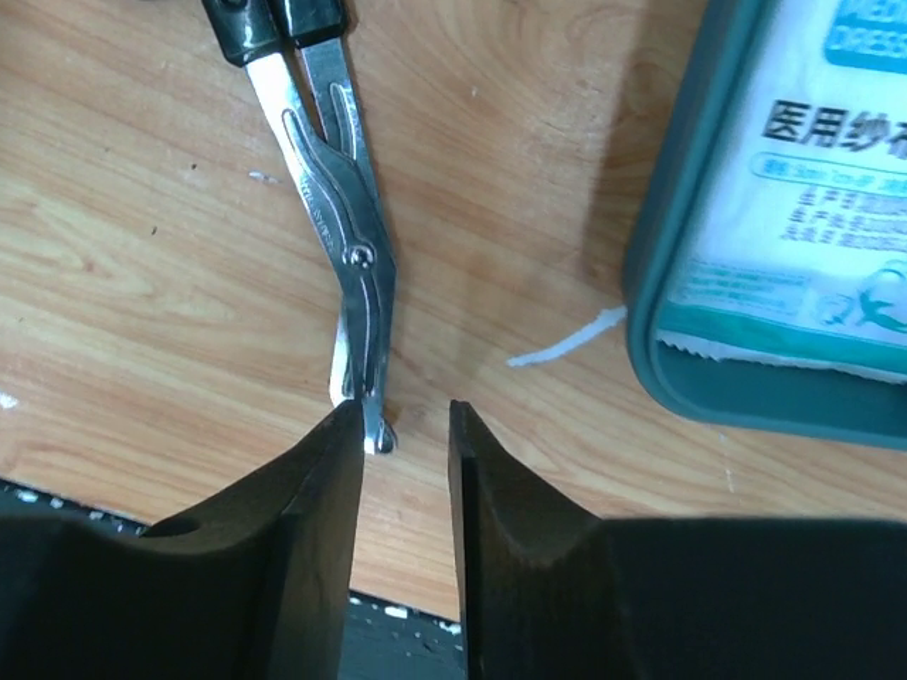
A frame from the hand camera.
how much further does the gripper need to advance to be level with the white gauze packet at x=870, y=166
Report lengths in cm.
Roughly 1.8 cm
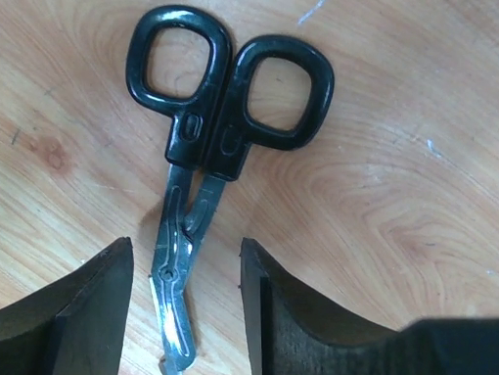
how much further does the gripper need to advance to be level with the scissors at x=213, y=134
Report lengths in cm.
Roughly 1.9 cm
